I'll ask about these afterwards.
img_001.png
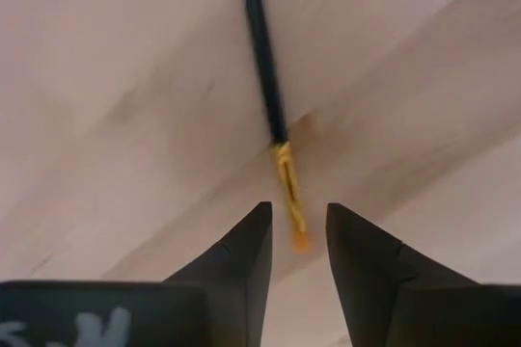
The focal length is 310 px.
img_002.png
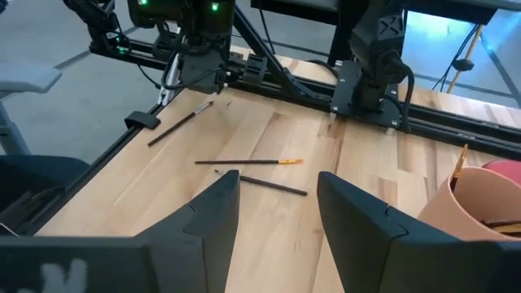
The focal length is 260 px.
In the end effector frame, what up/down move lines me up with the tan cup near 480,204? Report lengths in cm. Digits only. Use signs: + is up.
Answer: -9
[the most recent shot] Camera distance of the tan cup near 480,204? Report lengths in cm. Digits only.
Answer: 27
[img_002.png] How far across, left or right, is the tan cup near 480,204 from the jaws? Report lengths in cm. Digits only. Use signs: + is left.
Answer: -22
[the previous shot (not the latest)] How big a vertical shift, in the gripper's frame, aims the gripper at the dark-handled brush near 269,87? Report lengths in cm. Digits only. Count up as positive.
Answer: 5
